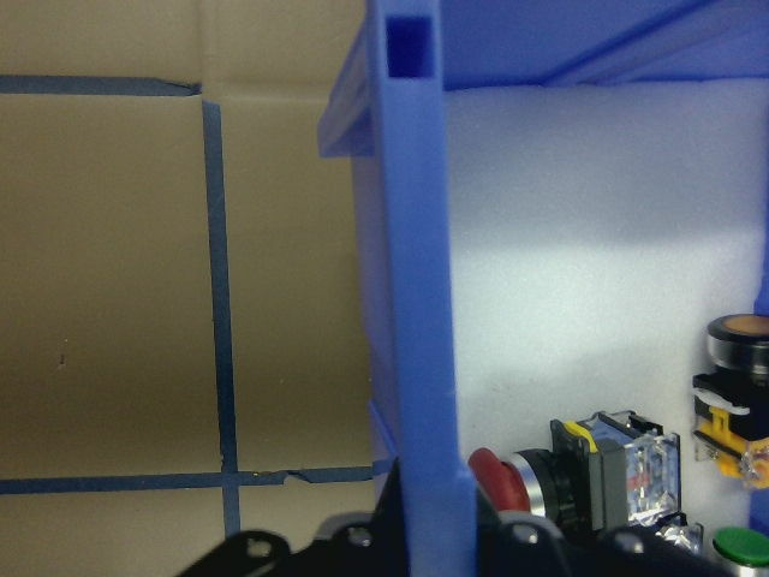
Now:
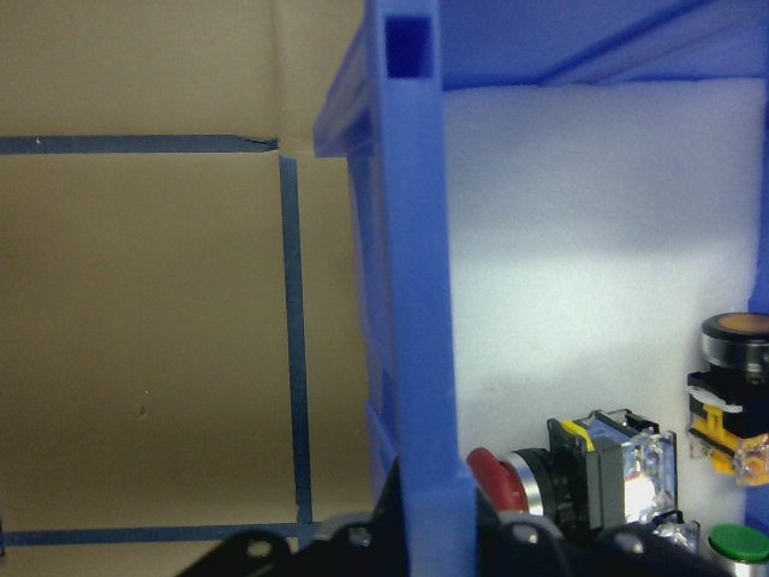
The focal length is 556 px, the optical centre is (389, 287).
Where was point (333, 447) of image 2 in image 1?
[258, 398]
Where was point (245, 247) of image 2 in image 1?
[167, 193]
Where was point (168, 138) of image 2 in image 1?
[86, 79]
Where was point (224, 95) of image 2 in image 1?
[144, 36]
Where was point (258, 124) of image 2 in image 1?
[180, 67]
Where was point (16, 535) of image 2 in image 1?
out of view
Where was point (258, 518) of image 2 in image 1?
[182, 469]
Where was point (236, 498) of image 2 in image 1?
[159, 449]
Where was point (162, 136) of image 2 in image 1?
[80, 76]
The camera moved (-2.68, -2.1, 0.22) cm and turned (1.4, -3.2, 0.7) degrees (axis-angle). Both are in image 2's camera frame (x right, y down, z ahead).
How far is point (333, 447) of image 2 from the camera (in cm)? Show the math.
Match in image 1: (258, 398)
Lens distortion: small
Corrected for the turn = (258, 398) rotated by (-1.4, 3.2, -0.7) degrees = (291, 412)
Shift in x = 291 - 333 = -42 px
Pixels from centre = 291 - 389 = -98 px
Depth = (focal length · move right - pixels from centre · move ahead) / shift = (556 · (-2.68) - (-98) · 0.22) / (-42) = (-1490.08 - (-21.56)) / (-42) = -1468.52 / (-42) = 35.0 cm
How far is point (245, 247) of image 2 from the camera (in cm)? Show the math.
Match in image 1: (167, 193)
Lens distortion: small
Corrected for the turn = (167, 193) rotated by (-1.4, 3.2, -0.7) degrees = (202, 211)
Shift in x = 202 - 245 = -43 px
Pixels from centre = 202 - 389 = -187 px
Depth = (focal length · move right - pixels from centre · move ahead) / shift = (556 · (-2.68) - (-187) · 0.22) / (-43) = (-1490.08 - (-41.14)) / (-43) = -1448.94 / (-43) = 33.7 cm
